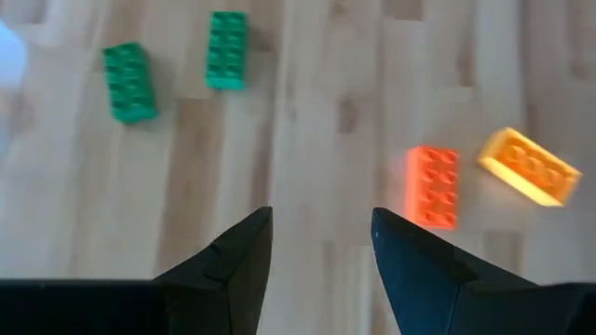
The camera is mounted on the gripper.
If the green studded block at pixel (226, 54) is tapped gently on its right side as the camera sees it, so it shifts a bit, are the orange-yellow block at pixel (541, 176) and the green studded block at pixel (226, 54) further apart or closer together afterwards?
Further apart.
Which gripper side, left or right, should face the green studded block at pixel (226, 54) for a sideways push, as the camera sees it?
Left.
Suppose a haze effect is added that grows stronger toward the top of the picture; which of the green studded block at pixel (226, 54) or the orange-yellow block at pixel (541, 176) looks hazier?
The green studded block.
